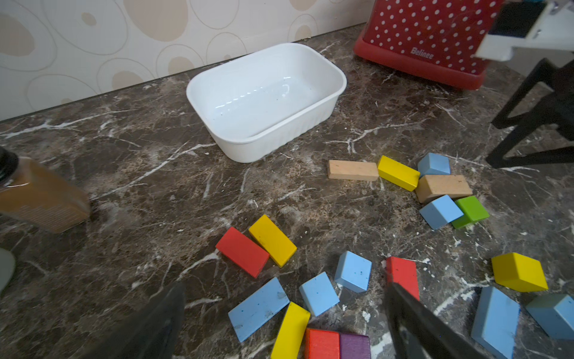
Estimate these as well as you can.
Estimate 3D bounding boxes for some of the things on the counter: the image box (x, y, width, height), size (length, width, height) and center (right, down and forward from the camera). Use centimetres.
blue wooden block: [335, 251, 37, 42]; [3.3, 3.2, 3.0]; [7.4, 10.2, 23.5] cm
blue wooden block: [419, 195, 45, 35]; [3.1, 3.1, 3.1]; [20.9, 4.4, 27.9] cm
green wooden block: [452, 196, 37, 33]; [3.2, 3.1, 3.0]; [24.6, 4.5, 28.2] cm
natural wood block: [415, 175, 57, 29]; [6.7, 3.1, 3.0]; [22.5, 1.7, 29.8] cm
yellow wooden block: [377, 156, 43, 35]; [6.1, 3.1, 1.5]; [17.1, -0.8, 31.8] cm

